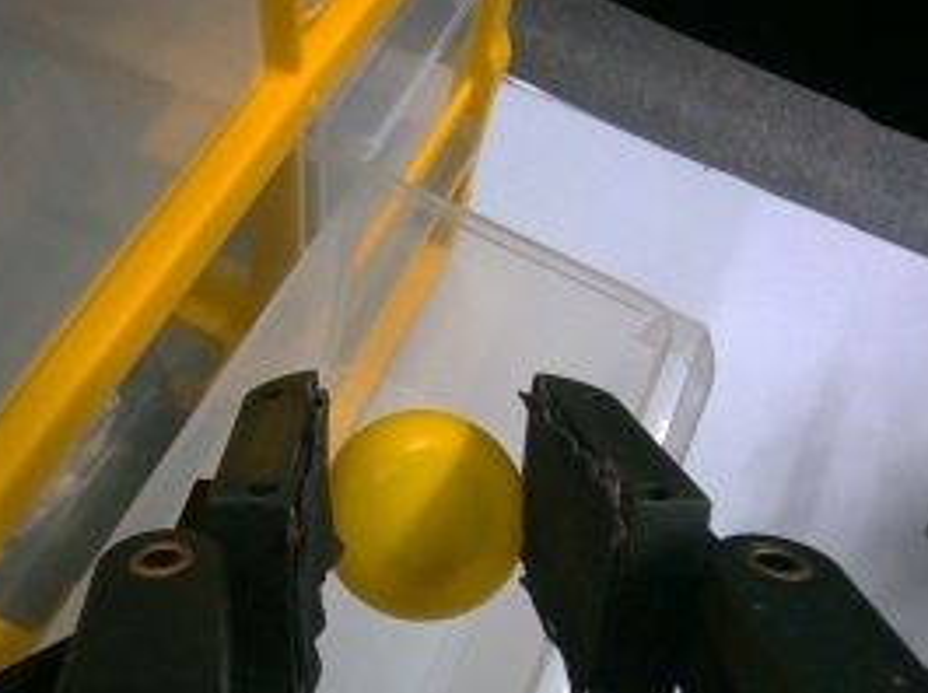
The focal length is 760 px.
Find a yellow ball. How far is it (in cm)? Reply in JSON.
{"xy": [428, 491], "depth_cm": 8.9}
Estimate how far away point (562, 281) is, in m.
0.150
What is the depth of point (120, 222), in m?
0.116
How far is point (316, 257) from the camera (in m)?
0.151
